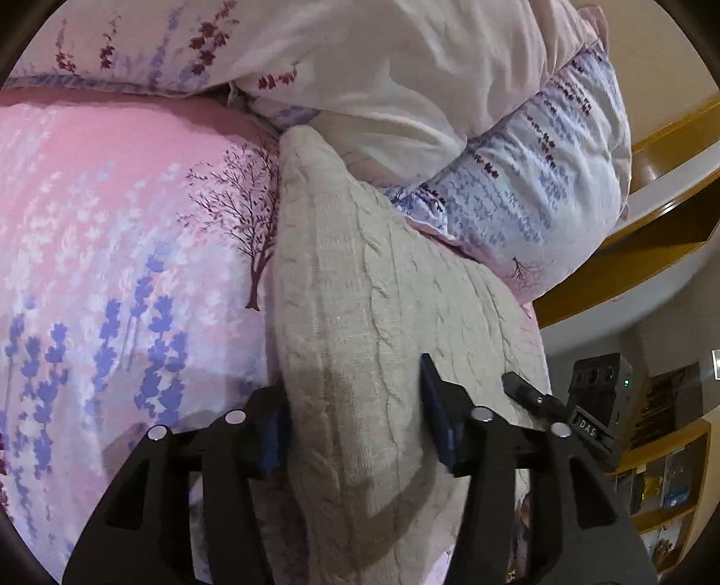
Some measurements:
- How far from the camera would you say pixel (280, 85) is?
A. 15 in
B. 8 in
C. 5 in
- C
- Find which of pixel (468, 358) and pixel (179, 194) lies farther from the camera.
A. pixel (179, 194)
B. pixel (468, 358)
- B
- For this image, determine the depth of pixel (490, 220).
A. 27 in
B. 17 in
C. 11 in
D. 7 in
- C
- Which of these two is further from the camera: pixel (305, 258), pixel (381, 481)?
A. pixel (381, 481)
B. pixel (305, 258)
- B
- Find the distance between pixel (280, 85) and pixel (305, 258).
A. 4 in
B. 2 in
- A
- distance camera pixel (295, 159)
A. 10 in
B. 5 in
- B
